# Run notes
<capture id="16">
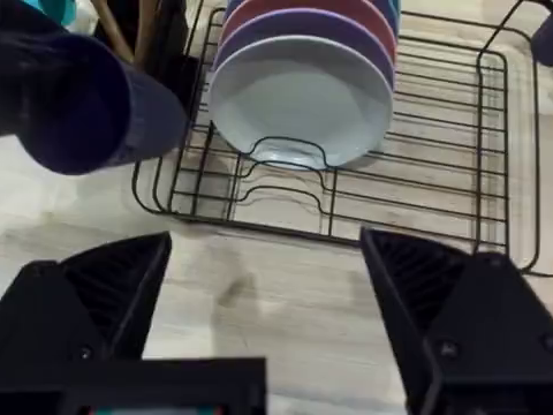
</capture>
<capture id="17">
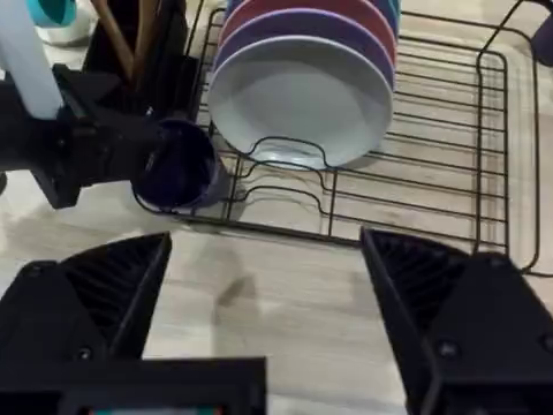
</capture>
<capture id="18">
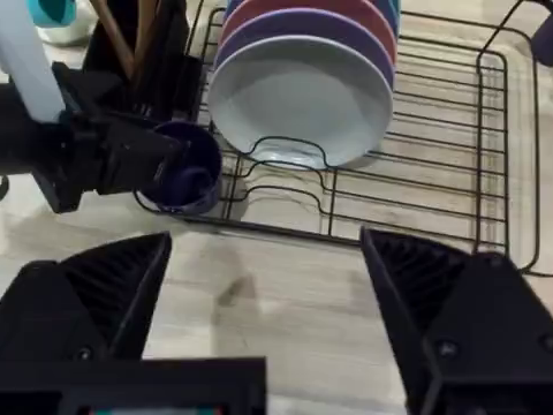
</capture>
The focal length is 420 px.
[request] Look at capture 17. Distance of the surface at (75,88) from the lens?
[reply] 26.0 centimeters
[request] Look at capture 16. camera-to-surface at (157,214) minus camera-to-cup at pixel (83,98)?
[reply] 20.3 centimeters
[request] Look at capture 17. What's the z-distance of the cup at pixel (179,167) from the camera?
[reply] 36.4 centimeters
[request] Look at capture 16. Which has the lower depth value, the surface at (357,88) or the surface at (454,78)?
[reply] the surface at (357,88)
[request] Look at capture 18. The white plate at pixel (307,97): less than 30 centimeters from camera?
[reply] no
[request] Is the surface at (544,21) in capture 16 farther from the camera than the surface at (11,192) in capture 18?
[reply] yes
